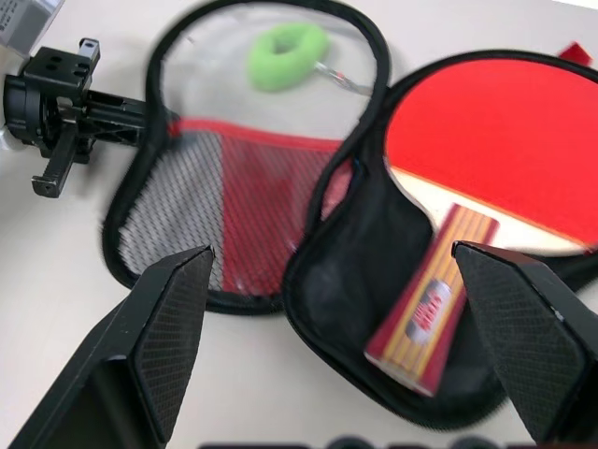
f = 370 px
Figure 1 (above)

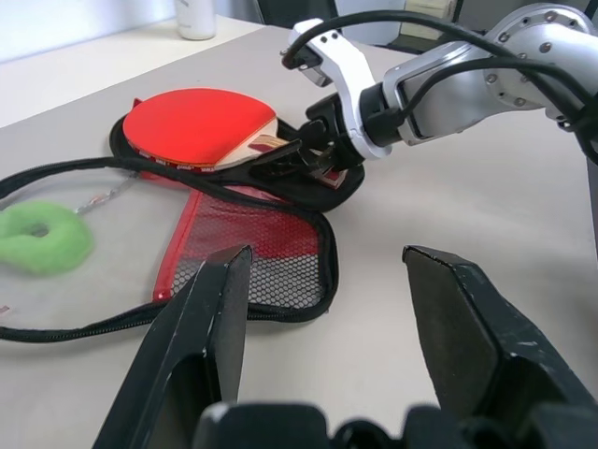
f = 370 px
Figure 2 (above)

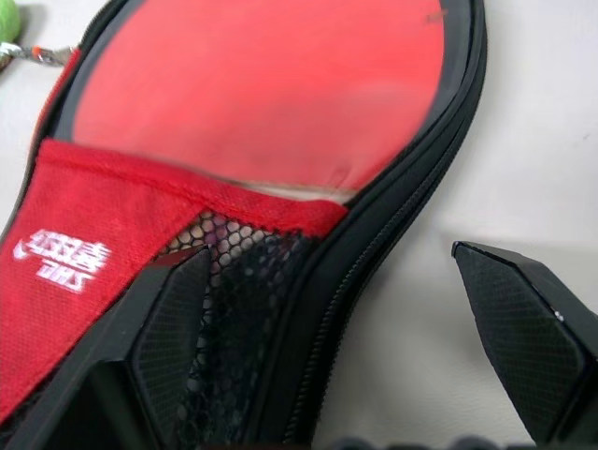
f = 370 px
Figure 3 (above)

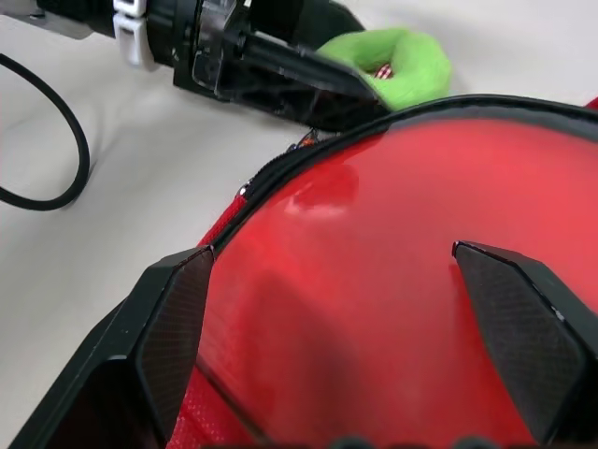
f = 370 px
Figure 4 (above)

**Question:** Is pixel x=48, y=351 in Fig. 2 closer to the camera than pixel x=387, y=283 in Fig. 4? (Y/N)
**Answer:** N

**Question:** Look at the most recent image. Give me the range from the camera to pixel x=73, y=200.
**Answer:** approximately 19.2 centimetres

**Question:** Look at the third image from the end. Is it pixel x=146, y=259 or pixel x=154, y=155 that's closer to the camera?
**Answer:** pixel x=146, y=259

